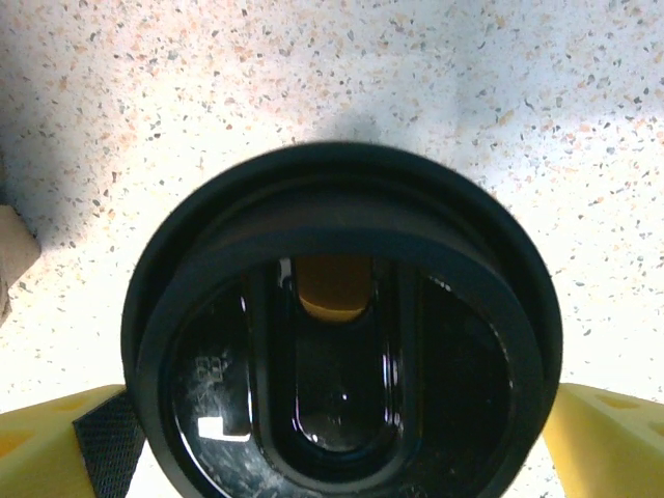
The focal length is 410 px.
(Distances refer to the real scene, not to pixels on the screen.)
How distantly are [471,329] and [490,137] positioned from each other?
131 mm

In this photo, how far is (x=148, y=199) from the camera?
185mm

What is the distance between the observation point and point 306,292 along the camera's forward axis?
7.6 centimetres

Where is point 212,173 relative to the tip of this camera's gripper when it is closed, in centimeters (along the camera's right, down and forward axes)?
(-5.5, -7.0, 8.8)

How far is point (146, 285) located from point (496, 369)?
2.59 inches

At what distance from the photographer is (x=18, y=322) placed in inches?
7.93

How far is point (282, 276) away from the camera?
72 mm

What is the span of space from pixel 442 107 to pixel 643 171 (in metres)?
0.094

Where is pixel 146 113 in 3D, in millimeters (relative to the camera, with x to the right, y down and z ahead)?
(-81, -61, 175)

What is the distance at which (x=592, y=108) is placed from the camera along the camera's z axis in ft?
0.559

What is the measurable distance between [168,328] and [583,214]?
0.183 m

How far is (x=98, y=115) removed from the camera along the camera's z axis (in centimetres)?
17.6

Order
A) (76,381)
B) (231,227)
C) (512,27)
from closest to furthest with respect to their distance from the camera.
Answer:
(231,227) → (512,27) → (76,381)

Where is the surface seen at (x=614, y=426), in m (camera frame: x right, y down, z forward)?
(0.049, 0.030, 0.069)

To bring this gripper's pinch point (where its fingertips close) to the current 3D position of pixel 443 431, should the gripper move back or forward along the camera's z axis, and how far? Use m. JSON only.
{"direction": "back", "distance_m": 0.018}

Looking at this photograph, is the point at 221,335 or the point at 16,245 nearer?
the point at 221,335

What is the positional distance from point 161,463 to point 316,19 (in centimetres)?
16.3

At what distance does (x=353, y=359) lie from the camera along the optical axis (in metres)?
0.079

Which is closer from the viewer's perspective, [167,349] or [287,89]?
[167,349]

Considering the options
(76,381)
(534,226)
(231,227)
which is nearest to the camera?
(231,227)

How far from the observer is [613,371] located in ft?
0.660

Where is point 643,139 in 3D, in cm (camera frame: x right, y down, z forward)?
(13.4, -4.9, 17.3)

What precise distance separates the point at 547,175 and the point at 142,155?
0.179 m

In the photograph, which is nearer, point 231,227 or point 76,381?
point 231,227

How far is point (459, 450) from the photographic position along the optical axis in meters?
0.076

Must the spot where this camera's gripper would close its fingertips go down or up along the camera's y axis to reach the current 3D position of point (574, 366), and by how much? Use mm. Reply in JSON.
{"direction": "down", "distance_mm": 22}

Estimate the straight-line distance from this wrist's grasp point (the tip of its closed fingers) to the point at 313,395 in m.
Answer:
0.015
